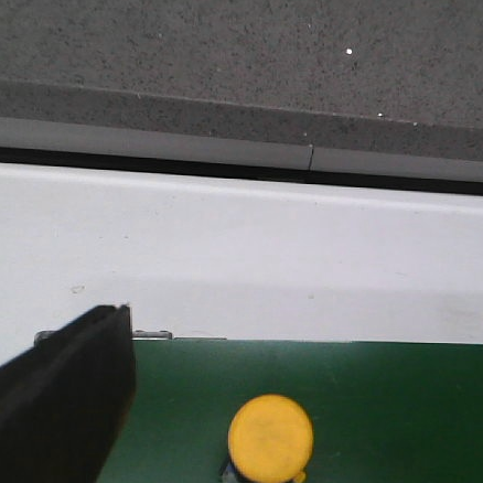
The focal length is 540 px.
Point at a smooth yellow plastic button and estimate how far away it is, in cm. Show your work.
Location: (269, 440)
Endpoints: (228, 439), (312, 439)
Span in pixels = 312 − 228 = 84 px
True span ≈ 3.9 cm
Distance from the camera = focal length × true span ÷ span in pixels = 540 × 3.9 ÷ 84 = 25.1 cm
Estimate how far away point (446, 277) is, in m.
0.469
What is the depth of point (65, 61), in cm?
41.7
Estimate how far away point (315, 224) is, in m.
0.482
